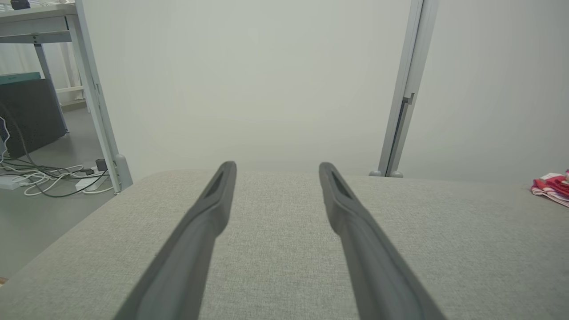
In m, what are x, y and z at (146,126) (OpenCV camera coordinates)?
(-0.493, -0.101, 0.778)

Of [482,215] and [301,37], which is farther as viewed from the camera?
[301,37]

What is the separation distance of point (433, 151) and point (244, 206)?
667 mm

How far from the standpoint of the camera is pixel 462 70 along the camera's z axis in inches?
23.79

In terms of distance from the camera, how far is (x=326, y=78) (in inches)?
25.66

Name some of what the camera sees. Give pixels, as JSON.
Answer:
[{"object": "garment", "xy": [554, 187]}]

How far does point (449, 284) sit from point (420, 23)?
25.18 inches

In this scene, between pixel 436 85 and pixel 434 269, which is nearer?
pixel 434 269

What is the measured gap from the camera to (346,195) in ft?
0.28

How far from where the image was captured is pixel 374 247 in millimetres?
64

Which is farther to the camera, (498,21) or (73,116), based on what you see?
(73,116)

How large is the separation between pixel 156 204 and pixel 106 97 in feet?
2.06

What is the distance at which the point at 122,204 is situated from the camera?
1.223ft

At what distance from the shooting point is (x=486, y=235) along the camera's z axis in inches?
11.21

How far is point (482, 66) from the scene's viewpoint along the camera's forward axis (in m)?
0.59

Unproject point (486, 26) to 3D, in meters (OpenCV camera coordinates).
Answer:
(0.542, -0.346, 0.555)

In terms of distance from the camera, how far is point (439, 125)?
2.207 ft

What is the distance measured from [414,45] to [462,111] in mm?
254
